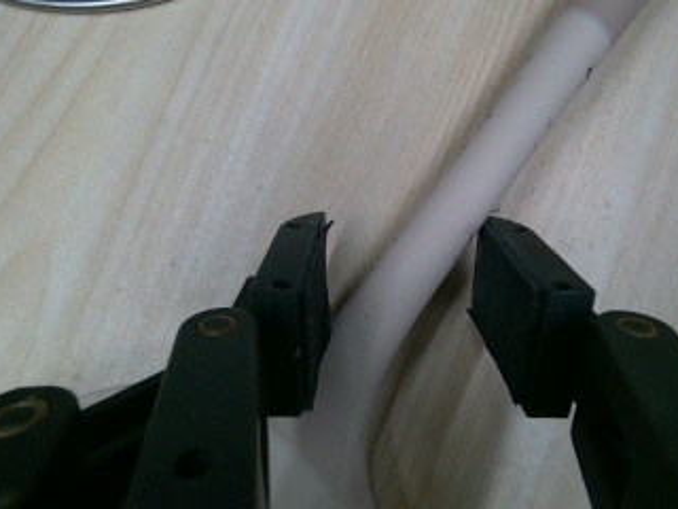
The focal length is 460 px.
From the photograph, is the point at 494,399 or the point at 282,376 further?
the point at 494,399

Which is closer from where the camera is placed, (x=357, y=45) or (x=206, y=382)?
(x=206, y=382)

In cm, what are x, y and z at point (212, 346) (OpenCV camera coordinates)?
(-1.8, 1.3, 6.7)

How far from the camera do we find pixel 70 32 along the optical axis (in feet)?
0.418

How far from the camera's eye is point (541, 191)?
0.112 meters

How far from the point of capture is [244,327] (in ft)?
0.232

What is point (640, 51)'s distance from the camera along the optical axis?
115mm

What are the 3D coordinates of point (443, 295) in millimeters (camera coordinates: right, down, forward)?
(26, 10, 110)

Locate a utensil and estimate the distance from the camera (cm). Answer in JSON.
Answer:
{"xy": [475, 181], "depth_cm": 9.5}

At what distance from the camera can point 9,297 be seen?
0.117 meters

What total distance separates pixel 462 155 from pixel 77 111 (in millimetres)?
100

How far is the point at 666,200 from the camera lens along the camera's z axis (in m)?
0.109

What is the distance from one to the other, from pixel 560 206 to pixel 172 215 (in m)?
0.097

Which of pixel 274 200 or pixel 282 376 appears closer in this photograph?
pixel 282 376

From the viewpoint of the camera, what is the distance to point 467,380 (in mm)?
106

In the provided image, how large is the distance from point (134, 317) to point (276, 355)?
0.178ft

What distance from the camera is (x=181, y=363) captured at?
0.064 meters
